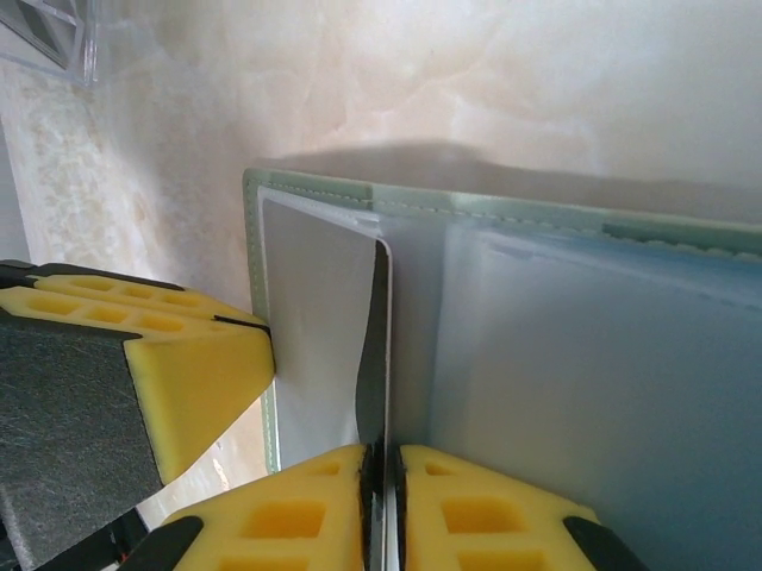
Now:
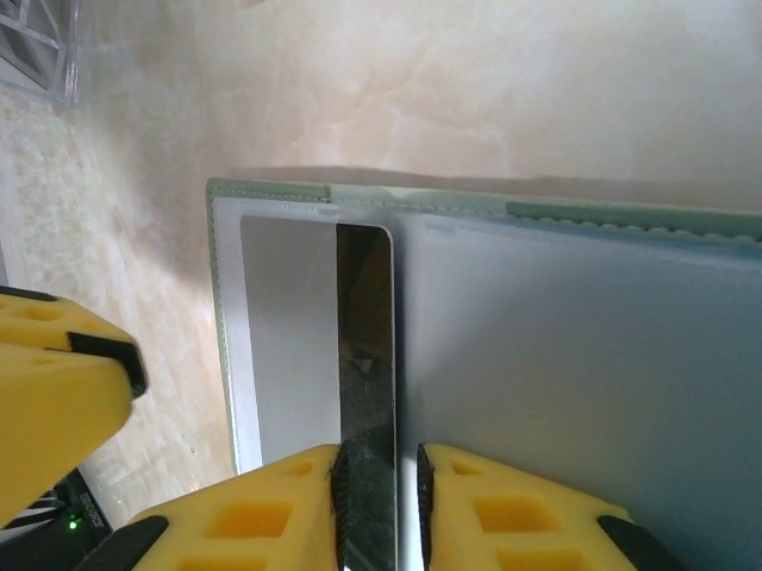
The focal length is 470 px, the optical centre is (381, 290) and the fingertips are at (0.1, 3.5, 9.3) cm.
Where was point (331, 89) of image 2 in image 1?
[380, 73]
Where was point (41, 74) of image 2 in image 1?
[58, 52]
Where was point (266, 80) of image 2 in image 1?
[303, 61]
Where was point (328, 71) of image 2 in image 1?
[376, 52]
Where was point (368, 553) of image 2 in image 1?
out of view
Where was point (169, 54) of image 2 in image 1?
[194, 31]
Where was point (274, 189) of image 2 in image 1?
[312, 185]
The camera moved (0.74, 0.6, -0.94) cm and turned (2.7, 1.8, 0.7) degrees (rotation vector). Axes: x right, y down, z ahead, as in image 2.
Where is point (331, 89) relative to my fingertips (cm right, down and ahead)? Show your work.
Match in image 1: (380, 73)
Lens distortion: small
Without the rotation = (380, 73) rotated by (-2.7, -1.8, -0.7) degrees = (363, 99)
Disparity in x = 363 - 331 = 32 px
Pixels from centre = 363 - 381 = -18 px
Depth = (focal length * move right - pixels from centre * move ahead) / disparity = (470 * 0.74 - (-18) * (-0.94)) / 32 = (347.8 - 16.92) / 32 = 330.88 / 32 = 10.3 cm
Right of the camera = (x - centre x) * depth / focal length = (331 - 381) * 10.3 / 470 = -1.1 cm
Down from the camera = (y - centre y) * depth / focal length = (89 - 290) * 10.3 / 470 = -4.4 cm
From the fingertips = (right, down, depth) - fingertips = (-1.1, -4.4, 10.3) - (0.1, 3.5, 9.3) = (-1.2, -7.9, 1.0) cm
Between the fingers? no
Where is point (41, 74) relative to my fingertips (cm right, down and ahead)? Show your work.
Match in image 1: (58, 52)
Lens distortion: small
Without the rotation = (58, 52) rotated by (-2.7, -1.8, -0.7) degrees = (41, 78)
Disparity in y = 78 - 74 = 4 px, too small to triangulate
Depth by eye ≈ 21.6 cm
Right of the camera ≈ -15.9 cm
Down from the camera ≈ -10.1 cm
From the fingertips = (right, down, depth) - fingertips = (-15.9, -10.1, 21.6) - (0.1, 3.5, 9.3) = (-16.0, -13.6, 12.3) cm
Between the fingers? no
